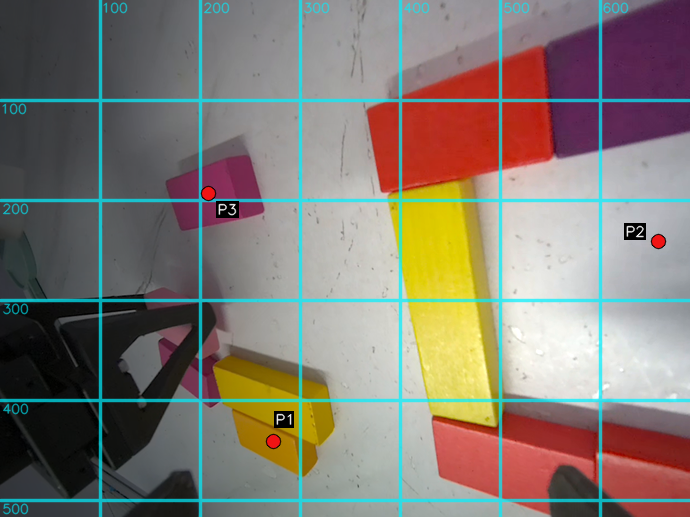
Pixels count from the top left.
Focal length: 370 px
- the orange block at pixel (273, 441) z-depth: 24 cm
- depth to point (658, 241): 10 cm
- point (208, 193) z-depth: 20 cm
